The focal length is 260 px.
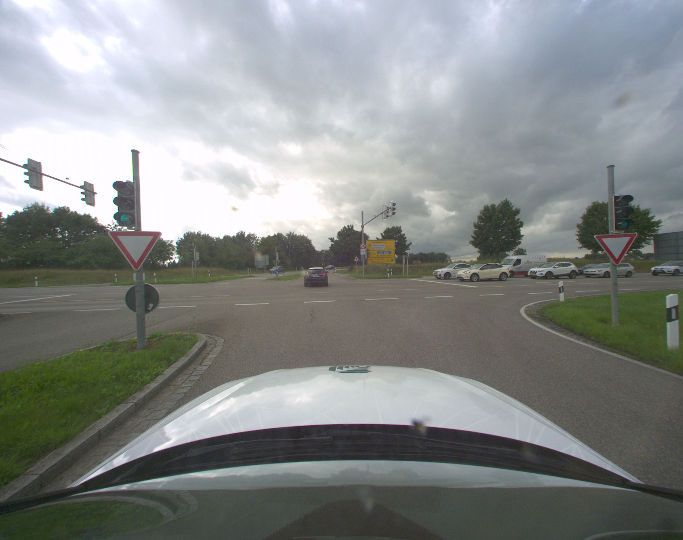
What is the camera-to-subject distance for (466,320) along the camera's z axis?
23.6 feet

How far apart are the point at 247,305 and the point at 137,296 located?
8.79 metres

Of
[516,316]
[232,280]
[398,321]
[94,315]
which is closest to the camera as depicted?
[398,321]

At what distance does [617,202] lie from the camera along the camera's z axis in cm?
4058

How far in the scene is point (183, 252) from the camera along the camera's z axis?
5.24 metres

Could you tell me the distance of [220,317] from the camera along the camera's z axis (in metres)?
8.36

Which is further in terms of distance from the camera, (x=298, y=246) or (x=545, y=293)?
(x=298, y=246)

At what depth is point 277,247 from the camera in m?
66.9

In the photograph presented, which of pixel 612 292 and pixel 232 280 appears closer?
pixel 612 292

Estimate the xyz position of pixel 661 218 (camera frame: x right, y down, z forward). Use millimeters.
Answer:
(45880, -7131, 37182)

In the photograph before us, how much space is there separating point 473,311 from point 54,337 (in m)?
11.7

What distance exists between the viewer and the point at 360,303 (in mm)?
10578

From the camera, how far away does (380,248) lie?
98.4 ft

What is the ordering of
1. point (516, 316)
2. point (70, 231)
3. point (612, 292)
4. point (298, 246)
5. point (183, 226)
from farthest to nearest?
point (298, 246) → point (70, 231) → point (612, 292) → point (516, 316) → point (183, 226)

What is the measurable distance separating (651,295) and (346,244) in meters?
48.9

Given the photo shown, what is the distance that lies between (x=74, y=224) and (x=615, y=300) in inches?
2855

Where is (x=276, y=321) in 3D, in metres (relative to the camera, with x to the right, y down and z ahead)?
(-2.06, 1.54, 7.58)

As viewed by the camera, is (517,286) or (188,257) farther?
(517,286)

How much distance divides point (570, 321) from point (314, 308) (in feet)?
25.0

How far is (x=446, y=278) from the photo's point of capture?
26.1 metres

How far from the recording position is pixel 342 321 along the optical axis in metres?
7.31

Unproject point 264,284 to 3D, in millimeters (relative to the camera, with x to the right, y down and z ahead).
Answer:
(-6919, 1371, 21675)

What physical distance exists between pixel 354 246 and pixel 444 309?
49870mm
